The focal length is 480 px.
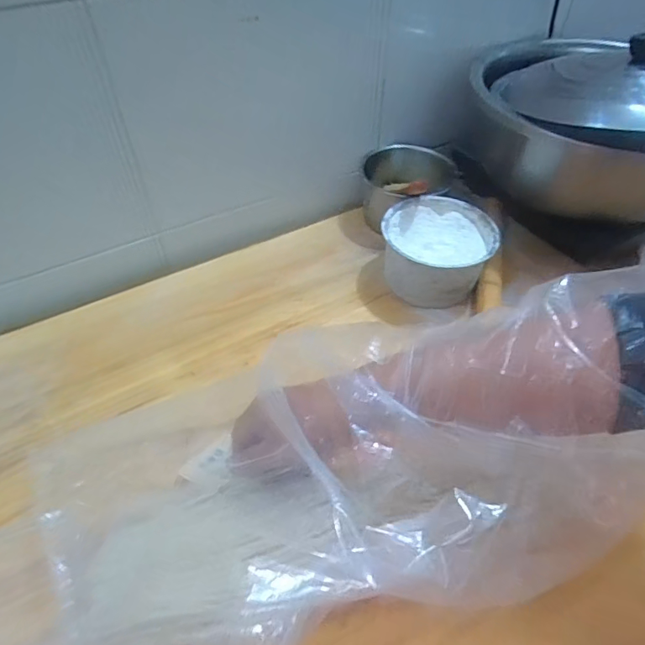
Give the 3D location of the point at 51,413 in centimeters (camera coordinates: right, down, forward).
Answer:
(-26.3, 8.8, 46.3)

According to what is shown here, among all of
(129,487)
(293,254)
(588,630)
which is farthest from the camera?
(293,254)

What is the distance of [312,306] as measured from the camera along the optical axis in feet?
1.879

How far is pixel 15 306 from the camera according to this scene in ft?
1.774

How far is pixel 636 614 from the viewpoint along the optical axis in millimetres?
354

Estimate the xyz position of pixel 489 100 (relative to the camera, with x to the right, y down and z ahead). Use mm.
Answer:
(196, -262, 562)

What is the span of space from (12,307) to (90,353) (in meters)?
0.116

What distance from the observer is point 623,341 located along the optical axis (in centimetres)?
28.4

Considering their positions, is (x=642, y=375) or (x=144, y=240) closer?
(x=642, y=375)

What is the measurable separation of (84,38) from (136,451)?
1.236ft

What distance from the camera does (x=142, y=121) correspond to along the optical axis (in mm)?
502

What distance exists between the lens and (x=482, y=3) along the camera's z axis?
0.667m

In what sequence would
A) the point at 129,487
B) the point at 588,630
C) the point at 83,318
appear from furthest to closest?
1. the point at 83,318
2. the point at 129,487
3. the point at 588,630

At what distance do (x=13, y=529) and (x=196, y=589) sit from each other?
0.180m

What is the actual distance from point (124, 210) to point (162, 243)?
6.1 centimetres

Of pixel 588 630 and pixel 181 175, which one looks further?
pixel 181 175

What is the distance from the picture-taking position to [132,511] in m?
0.397

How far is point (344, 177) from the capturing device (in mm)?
681

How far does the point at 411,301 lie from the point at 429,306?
0.022 meters

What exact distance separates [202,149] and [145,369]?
0.270 m

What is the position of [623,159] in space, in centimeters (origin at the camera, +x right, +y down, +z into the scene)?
(30.4, -16.5, 48.2)

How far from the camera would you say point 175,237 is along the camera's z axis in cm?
59.3

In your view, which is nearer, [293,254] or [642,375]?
[642,375]
